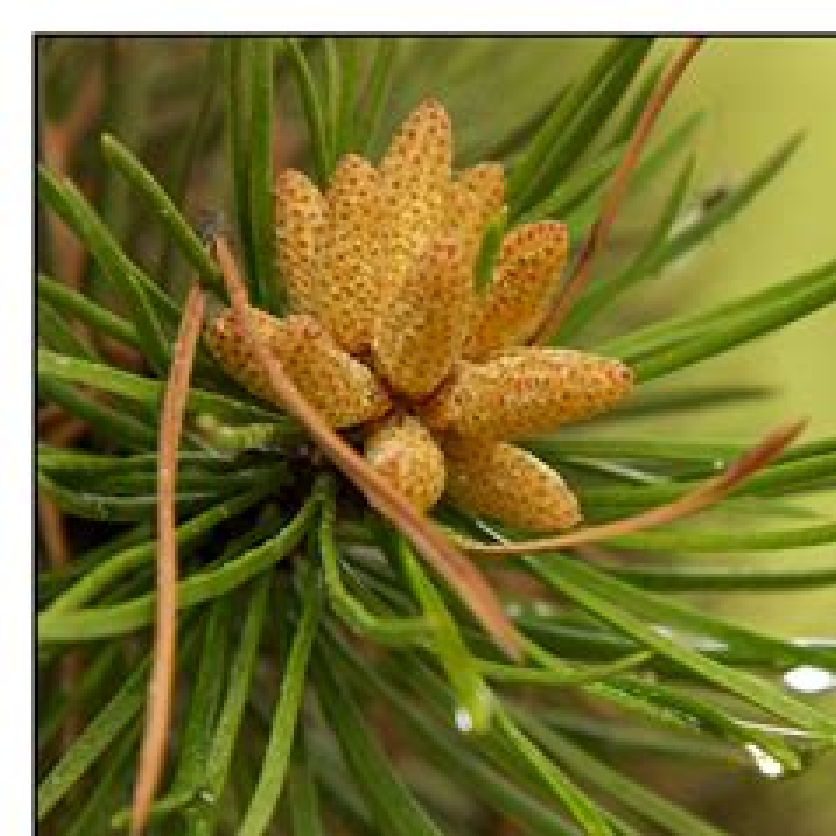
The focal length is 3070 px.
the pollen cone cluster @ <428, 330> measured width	3.5 cm
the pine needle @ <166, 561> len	4.1 cm
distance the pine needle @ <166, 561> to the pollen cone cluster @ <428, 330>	2.7 cm
